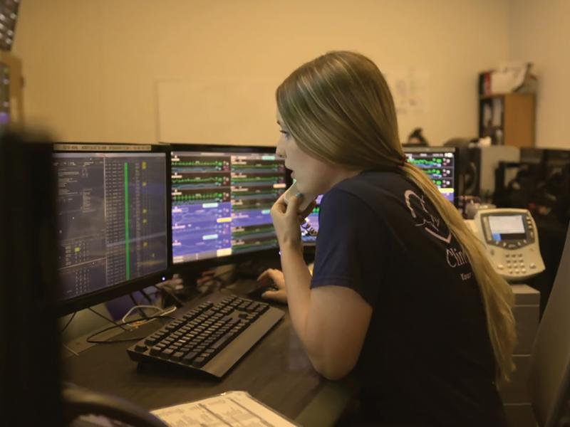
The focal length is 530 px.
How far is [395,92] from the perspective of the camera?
171 inches

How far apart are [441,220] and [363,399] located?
0.40 meters

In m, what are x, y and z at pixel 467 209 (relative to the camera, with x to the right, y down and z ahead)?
(0.82, -0.02, 2.40)

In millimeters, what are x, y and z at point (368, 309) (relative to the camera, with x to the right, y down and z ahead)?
(147, 171, 947)

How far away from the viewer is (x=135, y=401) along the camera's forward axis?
934 mm

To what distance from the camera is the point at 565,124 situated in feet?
13.0

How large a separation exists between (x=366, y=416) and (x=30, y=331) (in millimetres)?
867

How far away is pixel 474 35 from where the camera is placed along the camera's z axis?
448 centimetres

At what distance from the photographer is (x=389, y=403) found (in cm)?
101

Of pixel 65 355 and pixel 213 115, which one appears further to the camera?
pixel 213 115

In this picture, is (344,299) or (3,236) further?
(344,299)

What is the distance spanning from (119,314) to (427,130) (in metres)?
3.57

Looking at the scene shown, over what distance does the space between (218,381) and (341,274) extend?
33 cm

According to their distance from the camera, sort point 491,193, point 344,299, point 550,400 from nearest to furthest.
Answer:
1. point 344,299
2. point 550,400
3. point 491,193

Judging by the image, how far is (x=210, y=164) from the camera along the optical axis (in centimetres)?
169

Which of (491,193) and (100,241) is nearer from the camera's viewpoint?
(100,241)

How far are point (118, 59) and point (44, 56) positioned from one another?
517 mm

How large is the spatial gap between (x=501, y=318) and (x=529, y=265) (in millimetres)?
922

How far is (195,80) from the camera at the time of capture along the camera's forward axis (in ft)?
13.4

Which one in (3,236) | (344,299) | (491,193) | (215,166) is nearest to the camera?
(3,236)

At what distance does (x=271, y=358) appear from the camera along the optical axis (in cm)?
115

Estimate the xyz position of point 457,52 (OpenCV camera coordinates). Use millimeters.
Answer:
(1439, -1349, 4457)

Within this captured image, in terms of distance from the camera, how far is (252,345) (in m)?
1.18
